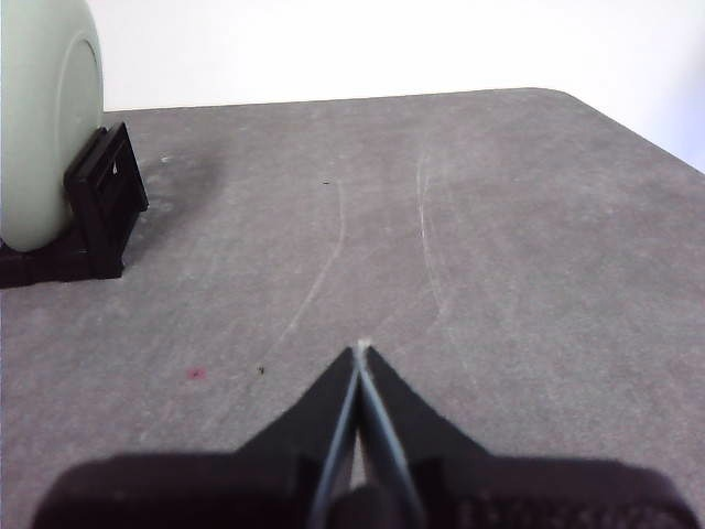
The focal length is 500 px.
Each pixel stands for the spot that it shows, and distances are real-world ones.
pixel x=193, y=255 to pixel x=380, y=279 dist	14.8 cm
pixel x=193, y=255 compared to pixel x=424, y=496, nearer	pixel x=424, y=496
lens-to-pixel x=600, y=117 distance	63.5 cm
depth at pixel x=596, y=63	73.2 cm
pixel x=76, y=130 camera depth	34.2 cm
viewer distance to pixel x=380, y=279	35.6 cm
